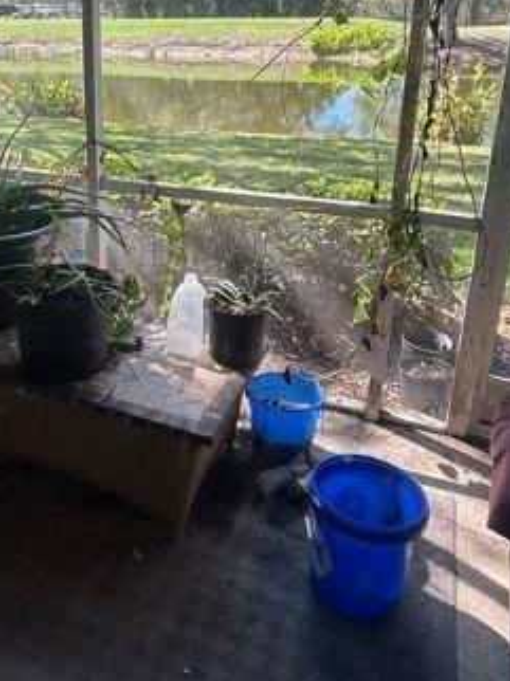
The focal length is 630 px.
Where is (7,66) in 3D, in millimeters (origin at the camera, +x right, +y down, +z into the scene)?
(-901, -1004, 2061)

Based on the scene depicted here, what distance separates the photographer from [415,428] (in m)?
2.29

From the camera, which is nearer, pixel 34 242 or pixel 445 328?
pixel 34 242

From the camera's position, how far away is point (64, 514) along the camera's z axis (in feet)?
5.70

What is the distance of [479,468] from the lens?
2159 millimetres

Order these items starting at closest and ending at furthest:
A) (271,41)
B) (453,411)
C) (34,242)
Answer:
(34,242) < (271,41) < (453,411)

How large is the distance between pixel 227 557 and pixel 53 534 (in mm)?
441

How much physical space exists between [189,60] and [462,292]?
1.11 meters

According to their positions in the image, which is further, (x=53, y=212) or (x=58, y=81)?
(x=58, y=81)

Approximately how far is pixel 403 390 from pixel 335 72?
1.04 metres

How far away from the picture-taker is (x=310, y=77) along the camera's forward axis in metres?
1.92

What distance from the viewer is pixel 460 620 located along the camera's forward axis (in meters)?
1.70

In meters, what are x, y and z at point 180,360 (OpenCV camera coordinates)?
(-0.22, 0.04, 1.80)

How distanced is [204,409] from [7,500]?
0.63 metres

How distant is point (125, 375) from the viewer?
168 centimetres

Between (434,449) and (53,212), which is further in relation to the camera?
(434,449)

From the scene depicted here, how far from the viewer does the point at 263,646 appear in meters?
1.55

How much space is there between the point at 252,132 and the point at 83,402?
41.5 inches

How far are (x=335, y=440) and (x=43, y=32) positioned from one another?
1.68 m

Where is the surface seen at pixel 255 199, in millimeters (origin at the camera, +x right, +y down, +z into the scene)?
(-11, -484, 2125)

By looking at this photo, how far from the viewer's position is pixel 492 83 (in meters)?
1.81

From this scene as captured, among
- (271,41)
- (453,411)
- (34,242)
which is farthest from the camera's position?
(453,411)

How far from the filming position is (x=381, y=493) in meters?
1.73
